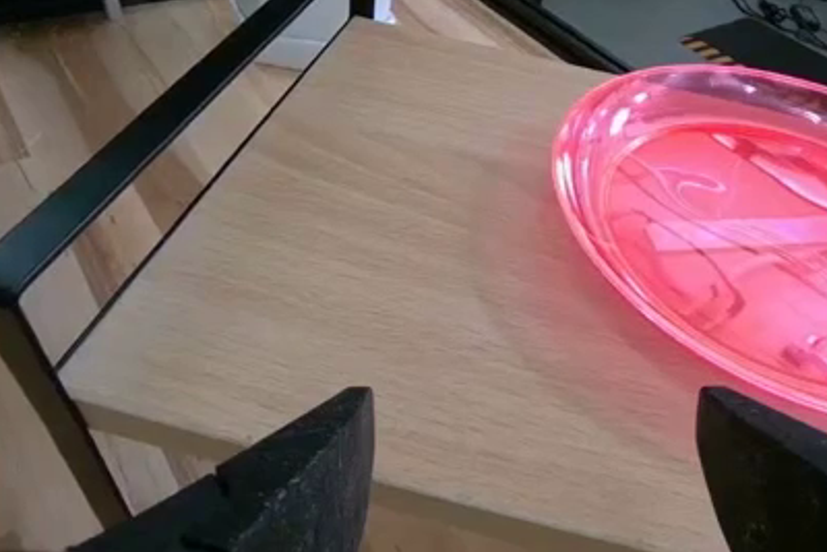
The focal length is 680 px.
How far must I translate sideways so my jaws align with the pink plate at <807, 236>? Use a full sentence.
Centering the tool tip on the pink plate at <807, 236> calls for a sideways translation of 88 mm to the right.

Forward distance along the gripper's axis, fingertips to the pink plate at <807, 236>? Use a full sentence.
Along where the gripper points, the separation between its tips and the pink plate at <807, 236> is 103 mm.

